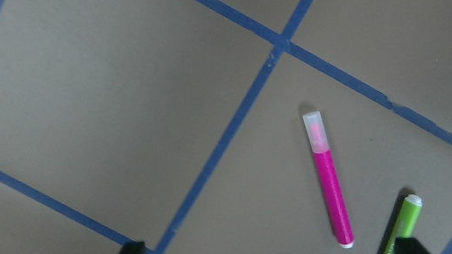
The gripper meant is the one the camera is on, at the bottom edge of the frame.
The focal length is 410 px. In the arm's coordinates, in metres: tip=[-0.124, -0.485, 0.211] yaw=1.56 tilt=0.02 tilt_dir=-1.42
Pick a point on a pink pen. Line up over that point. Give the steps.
Pink pen: at (334, 198)
Going straight down, the gripper lands at: (256, 138)
Offset right in the image ≈ 0.070 m
Offset up in the image ≈ -0.055 m
Image right, in the arm's axes = (cos(yaw), sin(yaw)) = (cos(1.56), sin(1.56)) = (0.011, 1.000)
Image up, in the arm's axes = (-sin(yaw), cos(yaw)) = (-1.000, 0.011)
Move = offset right * image right + offset up * image up = 0.070 * (0.011, 1.000) + (-0.055) * (-1.000, 0.011) = (0.056, 0.069) m
Goal = tip + move = (-0.124, -0.485) + (0.056, 0.069) = (-0.068, -0.416) m
Distance to move = sqrt(0.056^2 + 0.069^2) = 0.089 m
Already lined up (within 0.02 m)? 0.089 >= 0.02, so no
